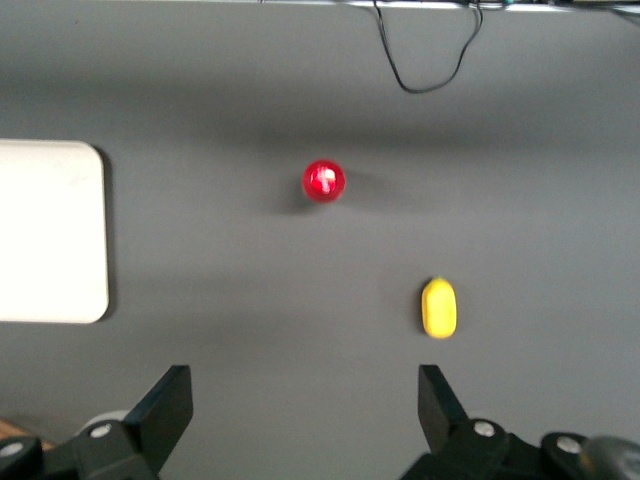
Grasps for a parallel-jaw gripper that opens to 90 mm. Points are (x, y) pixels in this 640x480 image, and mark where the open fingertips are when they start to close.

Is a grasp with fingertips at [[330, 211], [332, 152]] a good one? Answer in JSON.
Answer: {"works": true}

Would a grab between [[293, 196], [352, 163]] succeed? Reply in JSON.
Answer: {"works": true}

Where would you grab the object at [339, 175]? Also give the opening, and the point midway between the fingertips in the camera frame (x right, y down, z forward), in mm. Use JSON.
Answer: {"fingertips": [[295, 172], [351, 192]], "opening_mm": 67, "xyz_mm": [-1, -66, 436]}

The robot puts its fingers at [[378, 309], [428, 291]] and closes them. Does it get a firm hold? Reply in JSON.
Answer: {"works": false, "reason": "finger_hits_object"}

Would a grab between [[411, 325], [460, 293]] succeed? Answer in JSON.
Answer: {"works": true}

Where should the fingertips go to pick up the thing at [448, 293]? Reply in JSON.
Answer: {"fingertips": [[407, 297], [463, 315]]}

